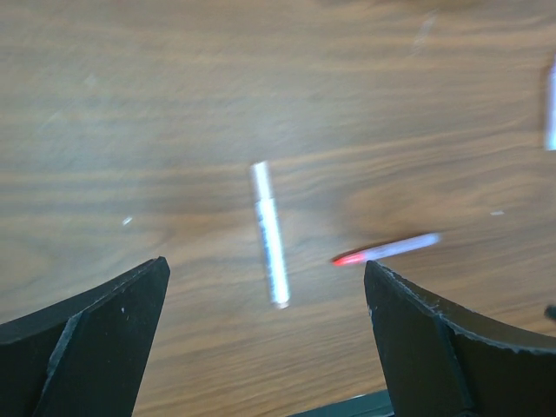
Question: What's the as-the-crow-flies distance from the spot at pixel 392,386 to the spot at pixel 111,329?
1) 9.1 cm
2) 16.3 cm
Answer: 1)

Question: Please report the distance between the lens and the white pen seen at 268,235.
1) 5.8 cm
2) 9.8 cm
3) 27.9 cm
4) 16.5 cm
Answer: 3)

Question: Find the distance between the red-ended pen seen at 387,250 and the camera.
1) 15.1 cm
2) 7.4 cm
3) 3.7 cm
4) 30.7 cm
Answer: 4)

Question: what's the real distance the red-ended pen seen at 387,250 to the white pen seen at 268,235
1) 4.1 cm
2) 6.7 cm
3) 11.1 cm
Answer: 3)

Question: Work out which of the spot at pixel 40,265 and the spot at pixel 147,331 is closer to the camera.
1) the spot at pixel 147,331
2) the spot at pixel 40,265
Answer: 1)

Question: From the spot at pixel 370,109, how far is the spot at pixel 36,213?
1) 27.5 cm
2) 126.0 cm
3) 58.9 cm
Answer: 1)

